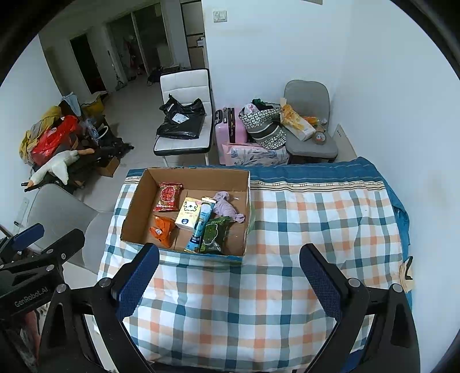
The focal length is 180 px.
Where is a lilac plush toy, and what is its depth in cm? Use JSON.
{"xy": [222, 209], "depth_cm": 50.8}
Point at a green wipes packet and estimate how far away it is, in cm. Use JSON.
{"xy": [216, 229], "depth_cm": 45.8}
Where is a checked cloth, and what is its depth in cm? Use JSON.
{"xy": [254, 315], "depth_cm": 38.1}
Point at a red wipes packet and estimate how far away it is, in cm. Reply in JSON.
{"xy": [170, 190], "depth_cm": 56.5}
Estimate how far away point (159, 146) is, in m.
1.196
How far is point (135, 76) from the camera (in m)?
3.556
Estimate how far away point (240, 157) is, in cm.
126.8
